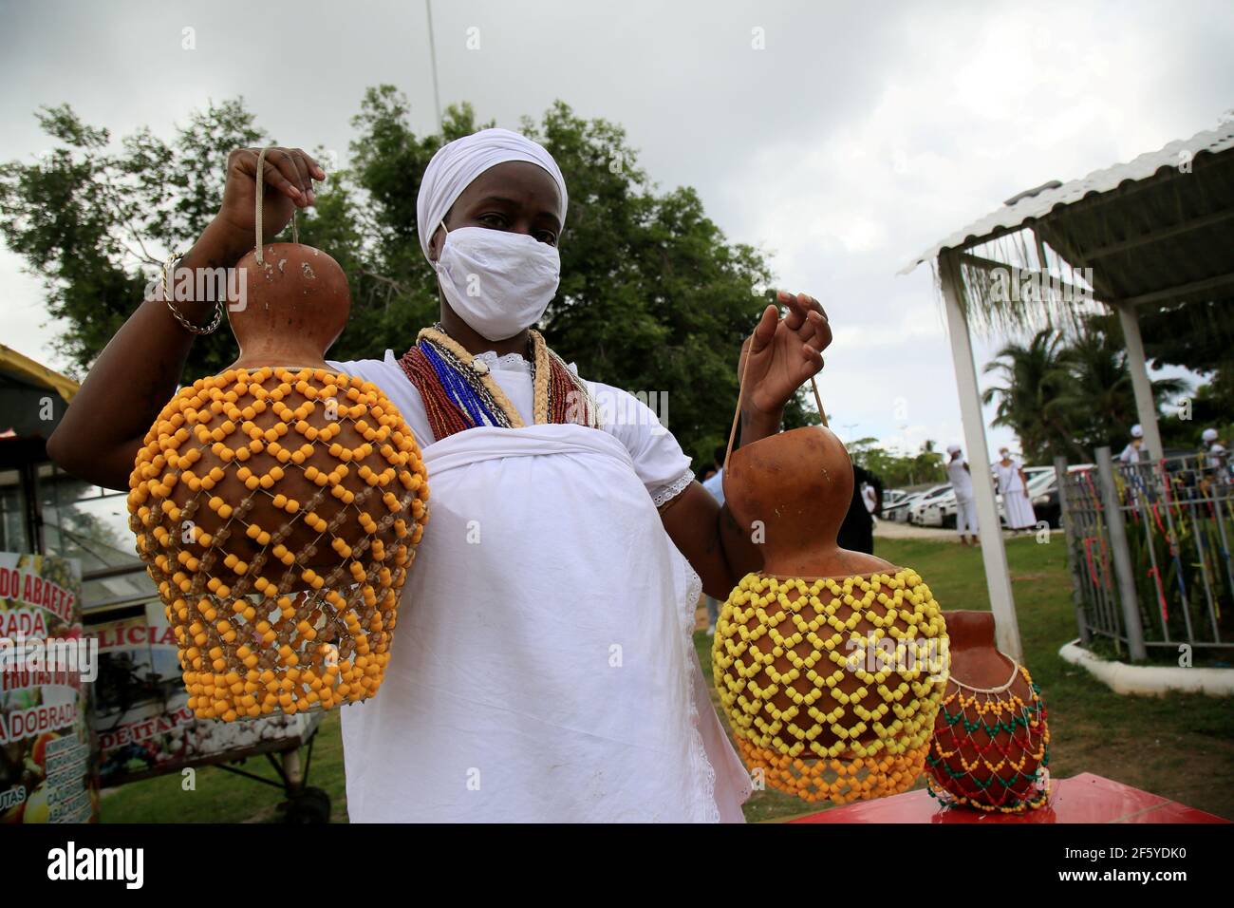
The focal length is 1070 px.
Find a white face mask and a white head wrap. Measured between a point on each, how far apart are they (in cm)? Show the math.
White face mask: at (497, 278), depth ≈ 133.0 cm
White head wrap: at (470, 167), depth ≈ 134.0 cm
Gap across the image ≈ 14.5 cm
Depth gap = 134.0 - 133.0 = 1.0 cm
Straight-line distance = √(gap across the image² + depth gap²) = √(14.5² + 1.0²) = 14.5 cm
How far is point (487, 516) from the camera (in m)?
1.129
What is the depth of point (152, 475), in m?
0.937
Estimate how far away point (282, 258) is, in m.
1.061
